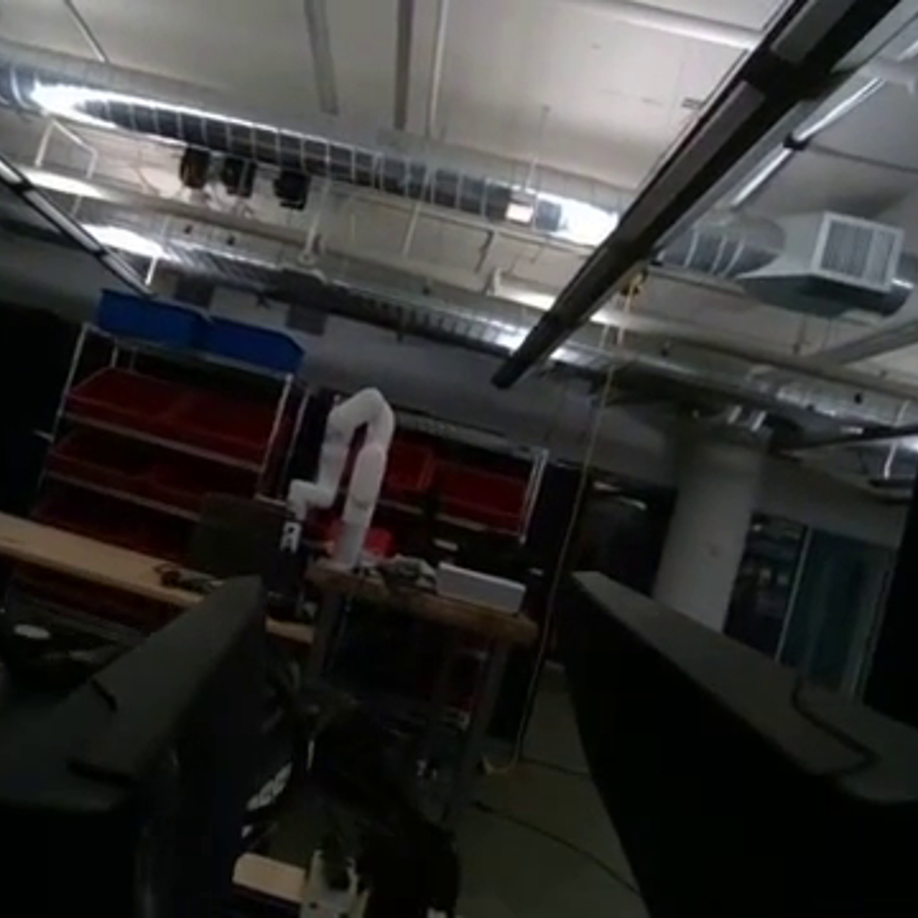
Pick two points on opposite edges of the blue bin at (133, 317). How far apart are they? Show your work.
True span ≈ 54.5 cm
Edge pixels: (97, 309), (202, 330)
Span in pixels = √((202 - 97)² + (330 - 309)²) = 107 px
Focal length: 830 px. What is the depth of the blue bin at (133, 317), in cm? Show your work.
Distance from the camera = focal length × true span / span in pixels = 830 × 54.5 / 107 = 422.8 cm
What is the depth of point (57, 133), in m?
4.33
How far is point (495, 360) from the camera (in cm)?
505.0
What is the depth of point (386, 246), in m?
4.59
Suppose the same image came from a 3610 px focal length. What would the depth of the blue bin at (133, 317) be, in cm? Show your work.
Distance from the camera = focal length × true span / span in pixels = 3610 × 54.5 / 107 = 1838.7 cm
